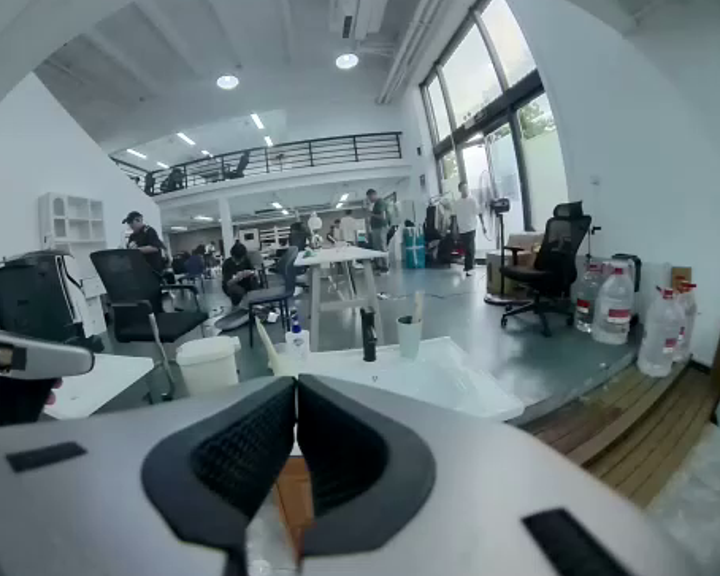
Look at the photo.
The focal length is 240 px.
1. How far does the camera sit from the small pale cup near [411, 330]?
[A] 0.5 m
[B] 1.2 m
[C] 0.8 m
[C] 0.8 m
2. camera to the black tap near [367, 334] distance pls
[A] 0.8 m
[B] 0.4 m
[A] 0.8 m
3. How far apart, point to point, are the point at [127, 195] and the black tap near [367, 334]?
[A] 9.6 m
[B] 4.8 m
[B] 4.8 m
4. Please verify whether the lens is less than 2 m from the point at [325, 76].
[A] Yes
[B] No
[B] No
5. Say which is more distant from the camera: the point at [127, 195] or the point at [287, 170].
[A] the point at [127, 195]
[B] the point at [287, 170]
[B] the point at [287, 170]
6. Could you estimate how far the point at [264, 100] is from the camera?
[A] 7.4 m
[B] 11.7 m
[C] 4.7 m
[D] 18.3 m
[C] 4.7 m
